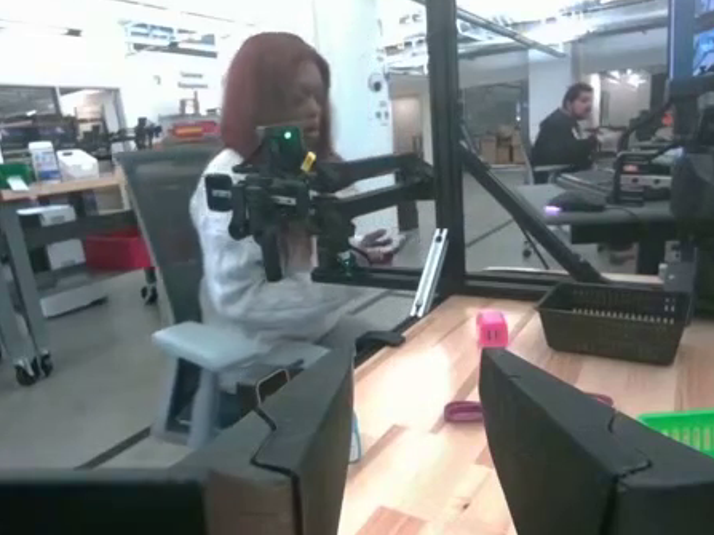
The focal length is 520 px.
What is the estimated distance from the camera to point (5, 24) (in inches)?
159.73

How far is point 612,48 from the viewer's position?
13.108 ft

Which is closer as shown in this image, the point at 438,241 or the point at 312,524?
the point at 312,524

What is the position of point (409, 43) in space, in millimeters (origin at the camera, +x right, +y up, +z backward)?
(451, 1907, -4436)

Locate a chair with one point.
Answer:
(170, 225)

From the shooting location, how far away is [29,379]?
2.616 m

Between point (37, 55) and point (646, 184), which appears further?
point (37, 55)

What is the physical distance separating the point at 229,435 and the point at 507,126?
4.512 meters

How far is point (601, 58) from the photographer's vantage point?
4.032 metres

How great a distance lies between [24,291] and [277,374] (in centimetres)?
266.1

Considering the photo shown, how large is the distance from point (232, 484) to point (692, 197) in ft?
1.900

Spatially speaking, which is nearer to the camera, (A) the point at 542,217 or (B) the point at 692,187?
(B) the point at 692,187

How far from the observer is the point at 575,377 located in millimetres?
530

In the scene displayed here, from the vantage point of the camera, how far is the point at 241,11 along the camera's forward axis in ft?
15.392

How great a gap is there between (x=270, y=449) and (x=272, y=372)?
450 mm

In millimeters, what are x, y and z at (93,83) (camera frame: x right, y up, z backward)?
(-2224, 1550, -4421)

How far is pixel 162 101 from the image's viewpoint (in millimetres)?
4689

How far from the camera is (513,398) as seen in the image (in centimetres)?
8.6
